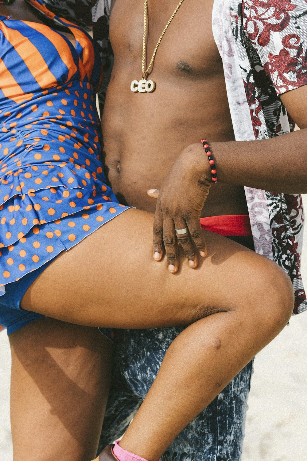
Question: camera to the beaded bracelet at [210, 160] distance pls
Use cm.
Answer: 99.7 cm.

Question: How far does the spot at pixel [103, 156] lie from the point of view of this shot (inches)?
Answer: 50.9 in.

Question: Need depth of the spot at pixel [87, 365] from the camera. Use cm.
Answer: 128.4 cm.

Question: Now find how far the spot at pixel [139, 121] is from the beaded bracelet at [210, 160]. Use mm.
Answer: 282 mm.

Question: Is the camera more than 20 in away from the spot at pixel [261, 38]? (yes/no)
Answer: Yes.

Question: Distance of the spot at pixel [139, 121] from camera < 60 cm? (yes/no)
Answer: No.

